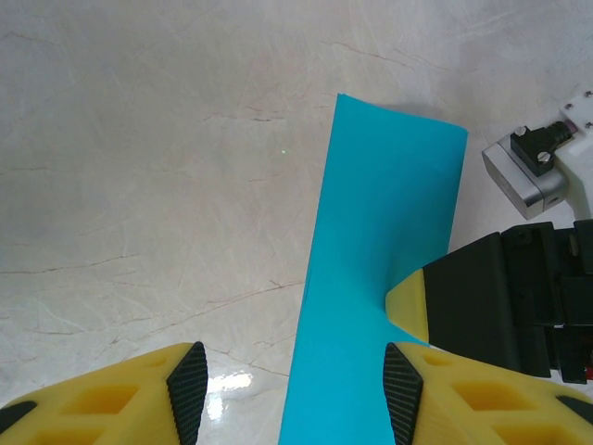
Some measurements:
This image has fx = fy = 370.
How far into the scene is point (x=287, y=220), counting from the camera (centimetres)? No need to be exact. 18 cm
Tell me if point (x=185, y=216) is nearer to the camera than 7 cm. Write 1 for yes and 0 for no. 0
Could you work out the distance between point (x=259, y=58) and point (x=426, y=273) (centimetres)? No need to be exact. 13 cm
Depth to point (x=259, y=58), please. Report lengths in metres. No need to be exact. 0.16 m
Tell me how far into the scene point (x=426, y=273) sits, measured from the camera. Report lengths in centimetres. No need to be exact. 18 cm
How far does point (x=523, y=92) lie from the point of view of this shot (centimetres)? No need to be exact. 30 cm
